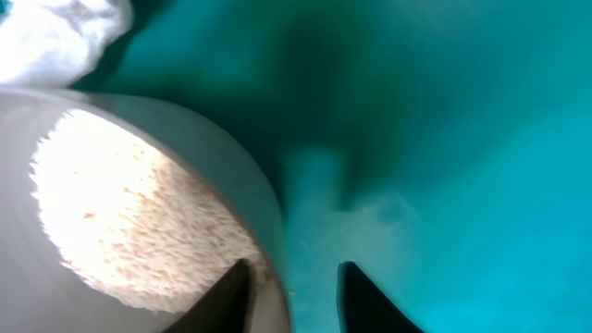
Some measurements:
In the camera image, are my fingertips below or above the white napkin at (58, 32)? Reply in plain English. The fingertips appear below the white napkin at (58, 32) in the camera image.
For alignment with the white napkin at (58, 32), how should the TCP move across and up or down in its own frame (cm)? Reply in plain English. In the plane normal to the approach direction, the tool must move to align with the white napkin at (58, 32) by 6.5 cm to the left and 6.9 cm up.
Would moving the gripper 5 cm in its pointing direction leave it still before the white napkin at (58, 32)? no
